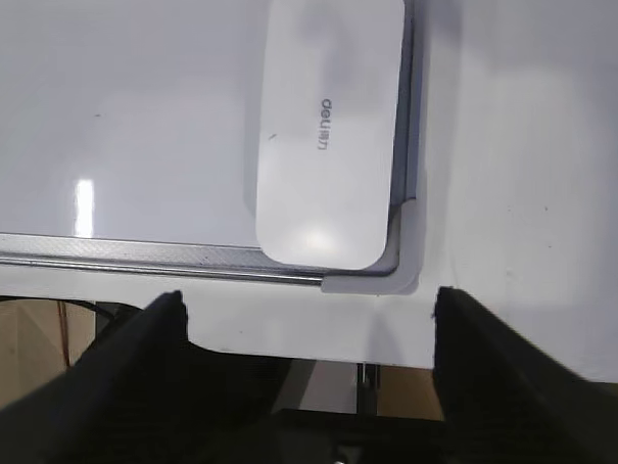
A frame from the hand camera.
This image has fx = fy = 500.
At what distance from the camera does the eraser seen at 330,128 appear in inches?
Answer:
8.7
At what distance from the camera does the grey corner cap seen at 392,279 appear in inches?
Answer:
9.6
At what distance from the camera does point 385,341 appear in inches?
Answer:
10.5
At what distance from the camera does point 248,317 appear in inches?
Answer:
11.0
At what distance from the camera does point 377,195 appear in inches?
Answer:
8.7
